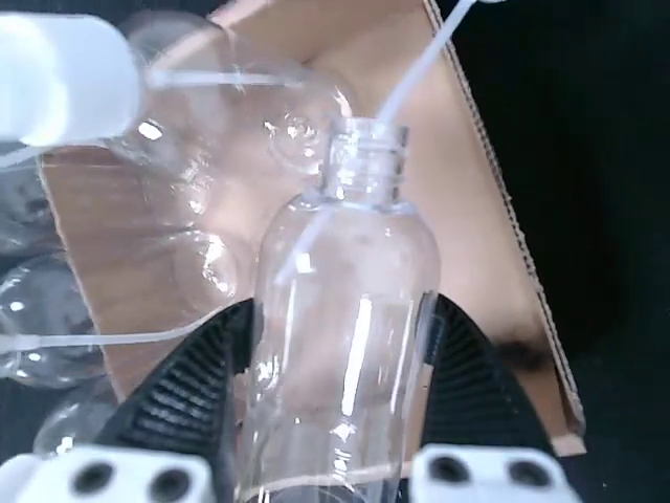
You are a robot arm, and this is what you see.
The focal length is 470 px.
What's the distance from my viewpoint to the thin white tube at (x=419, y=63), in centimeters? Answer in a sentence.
Along the camera's viewing axis, the thin white tube at (x=419, y=63) is 17.2cm out.
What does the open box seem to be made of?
The box seems to be made of brown corrugated cardboard.
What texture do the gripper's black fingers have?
The black fingers have rows of ridges on them.
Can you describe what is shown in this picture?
A gripper with black fingers holds a clear, uncapped bottle over an open cardboard box, with more clear bottles and thin white tubes nearby.
